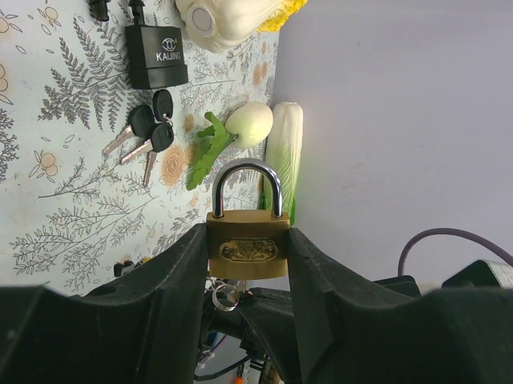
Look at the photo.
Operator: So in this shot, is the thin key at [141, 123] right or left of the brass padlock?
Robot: Left.
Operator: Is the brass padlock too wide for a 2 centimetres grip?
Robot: Yes.
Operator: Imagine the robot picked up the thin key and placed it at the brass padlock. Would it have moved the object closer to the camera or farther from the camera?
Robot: Closer.
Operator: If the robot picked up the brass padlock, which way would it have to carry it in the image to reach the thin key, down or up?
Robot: Up.
